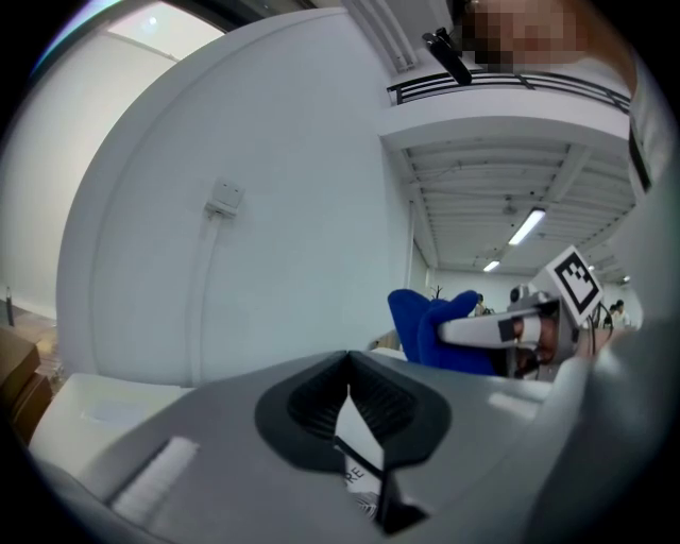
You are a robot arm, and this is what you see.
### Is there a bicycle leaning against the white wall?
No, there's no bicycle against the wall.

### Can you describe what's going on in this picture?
A fisheye view from a gripper with dark jaws shows a white wall with a socket, a bright blue object, a second hand-held device with a black-and-white marker, and part of a person whose face is blurred out, in a large white room with a railing above.

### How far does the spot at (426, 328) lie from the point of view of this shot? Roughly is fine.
15 cm

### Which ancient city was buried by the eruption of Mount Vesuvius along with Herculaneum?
Pompeii

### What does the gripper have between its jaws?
Something white with black printing

